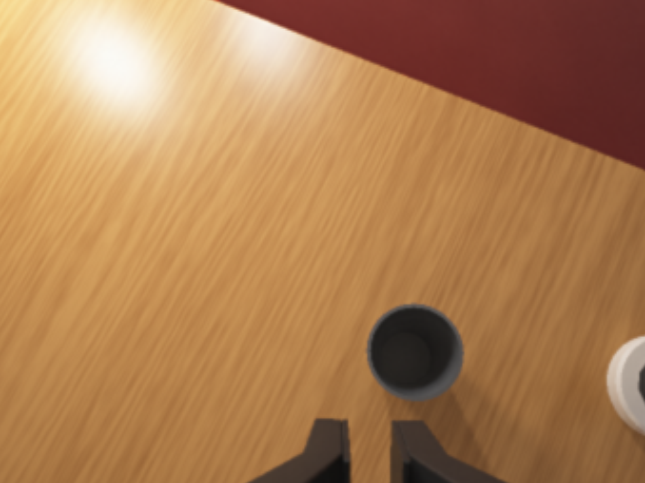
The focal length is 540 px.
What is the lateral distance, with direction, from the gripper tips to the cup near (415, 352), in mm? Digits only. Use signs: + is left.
-65
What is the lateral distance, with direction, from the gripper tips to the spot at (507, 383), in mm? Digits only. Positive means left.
-146
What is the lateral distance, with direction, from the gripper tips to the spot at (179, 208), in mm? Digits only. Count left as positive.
+164
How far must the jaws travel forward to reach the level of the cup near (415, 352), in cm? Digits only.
35.0
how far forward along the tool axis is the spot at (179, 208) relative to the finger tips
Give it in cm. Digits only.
40.6
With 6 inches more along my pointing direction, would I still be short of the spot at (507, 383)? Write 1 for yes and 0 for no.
1
